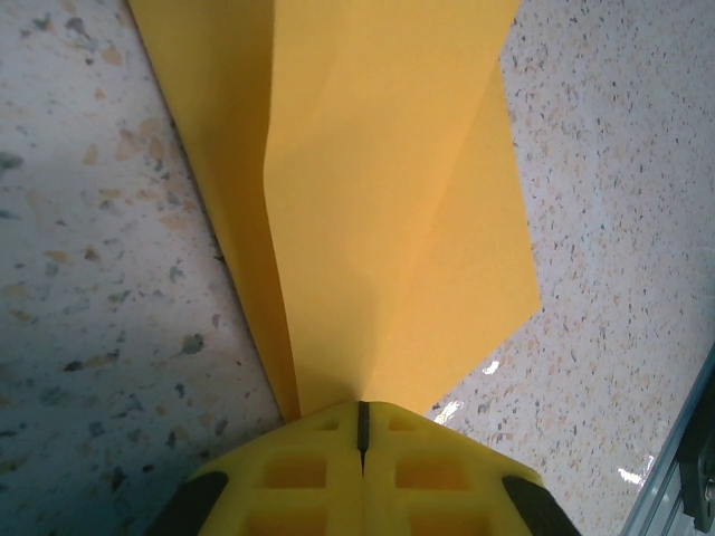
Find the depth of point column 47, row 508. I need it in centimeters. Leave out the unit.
6.2

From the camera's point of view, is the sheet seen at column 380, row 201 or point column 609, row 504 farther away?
point column 609, row 504

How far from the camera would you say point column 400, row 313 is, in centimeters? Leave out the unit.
10.4

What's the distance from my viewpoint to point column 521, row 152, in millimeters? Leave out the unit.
132

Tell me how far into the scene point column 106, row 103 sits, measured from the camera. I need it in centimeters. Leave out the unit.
6.3

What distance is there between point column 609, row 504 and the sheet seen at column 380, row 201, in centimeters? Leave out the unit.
18.9

